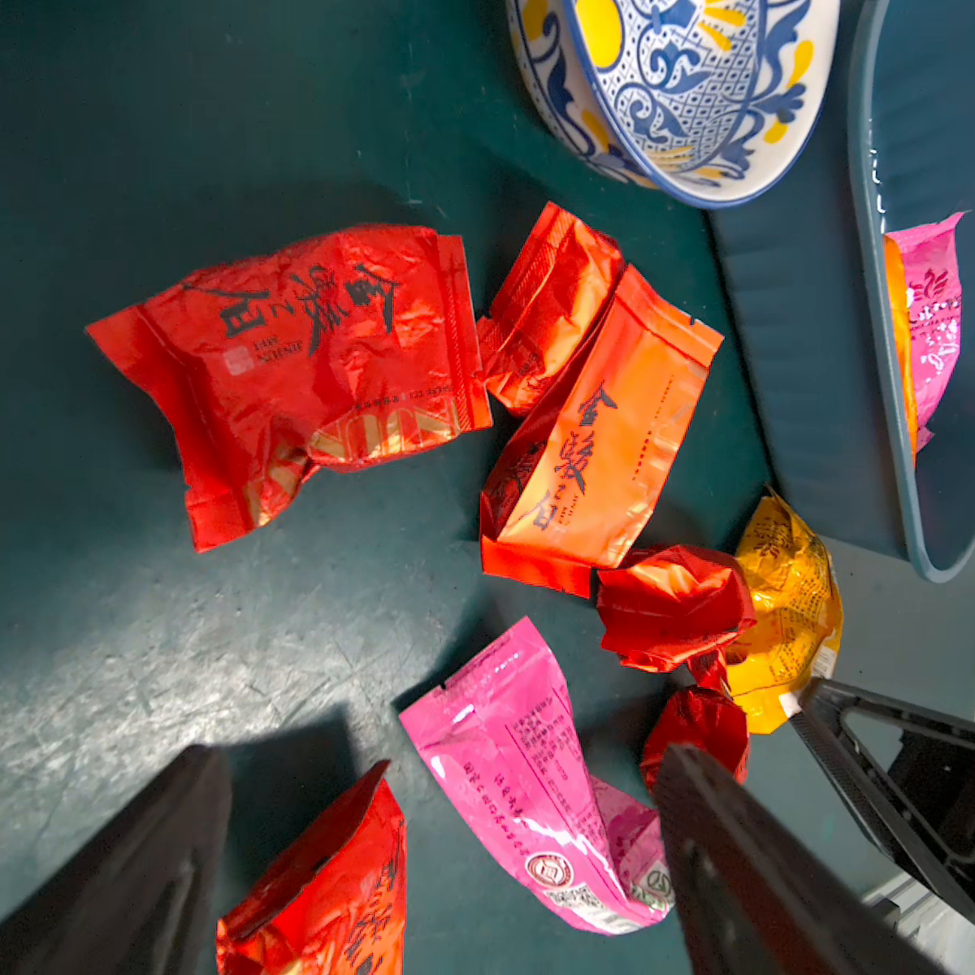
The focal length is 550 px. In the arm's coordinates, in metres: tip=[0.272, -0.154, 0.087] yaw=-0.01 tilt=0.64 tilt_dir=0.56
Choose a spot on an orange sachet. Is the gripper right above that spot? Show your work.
Orange sachet: pixel (579, 475)
Going straight down, the gripper lands at: (305, 626)
Gap right in the picture ≈ 0.080 m
Gap up in the picture ≈ 0.040 m
Picture right, in the arm's axes = (cos(yaw), sin(yaw)) = (cos(-0.01), sin(-0.01)) = (1.000, -0.010)
Picture up, in the arm's axes = (-sin(yaw), cos(yaw)) = (0.010, 1.000)
Move = gap right · picture right + gap up · picture up = 0.080 · (1.000, -0.010) + 0.040 · (0.010, 1.000) = (0.080, 0.039) m
Target = tip + move = (0.272, -0.154) + (0.080, 0.039) = (0.352, -0.115) m
Distance to move = √(0.080² + 0.039²) = 0.089 m
Lined up (within 0.02 m)? 0.089 ≥ 0.02, so no
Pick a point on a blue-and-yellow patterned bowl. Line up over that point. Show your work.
Blue-and-yellow patterned bowl: pixel (677, 89)
Going straight down, the gripper lands at: (305, 626)
Gap right in the picture ≈ 0.129 m
Gap up in the picture ≈ 0.160 m
Picture right, in the arm's axes = (cos(yaw), sin(yaw)) = (cos(-0.01), sin(-0.01)) = (1.000, -0.010)
Picture up, in the arm's axes = (-sin(yaw), cos(yaw)) = (0.010, 1.000)
Move = gap right · picture right + gap up · picture up = 0.129 · (1.000, -0.010) + 0.160 · (0.010, 1.000) = (0.131, 0.159) m
Target = tip + move = (0.272, -0.154) + (0.131, 0.159) = (0.403, 0.005) m
Distance to move = √(0.131² + 0.159²) = 0.206 m
Already lined up (within 0.02 m)? 0.206 ≥ 0.02, so no
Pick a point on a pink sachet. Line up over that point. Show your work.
Pink sachet: pixel (574, 838)
Going straight down, the gripper lands at: (305, 626)
Gap right in the picture ≈ 0.076 m
Gap up in the picture ≈ -0.073 m
Picture right, in the arm's axes = (cos(yaw), sin(yaw)) = (cos(-0.01), sin(-0.01)) = (1.000, -0.010)
Picture up, in the arm's axes = (-sin(yaw), cos(yaw)) = (0.010, 1.000)
Move = gap right · picture right + gap up · picture up = 0.076 · (1.000, -0.010) + (-0.073) · (0.010, 1.000) = (0.075, -0.074) m
Target = tip + move = (0.272, -0.154) + (0.075, -0.074) = (0.347, -0.228) m
Distance to move = √(0.075² + (-0.074)²) = 0.105 m
Already lined up (within 0.02 m)? 0.105 ≥ 0.02, so no
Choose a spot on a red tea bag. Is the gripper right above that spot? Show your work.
Red tea bag: pixel (303, 360)
Going straight down, the gripper lands at: (305, 626)
Gap right in the picture ≈ -0.007 m
Gap up in the picture ≈ 0.071 m
Picture right, in the arm's axes = (cos(yaw), sin(yaw)) = (cos(-0.01), sin(-0.01)) = (1.000, -0.010)
Picture up, in the arm's axes = (-sin(yaw), cos(yaw)) = (0.010, 1.000)
Move = gap right · picture right + gap up · picture up = -0.007 · (1.000, -0.010) + 0.071 · (0.010, 1.000) = (-0.006, 0.071) m
Target = tip + move = (0.272, -0.154) + (-0.006, 0.071) = (0.266, -0.083) m
Distance to move = √((-0.006)² + 0.071²) = 0.071 m
Lined up (within 0.02 m)? 0.071 ≥ 0.02, so no
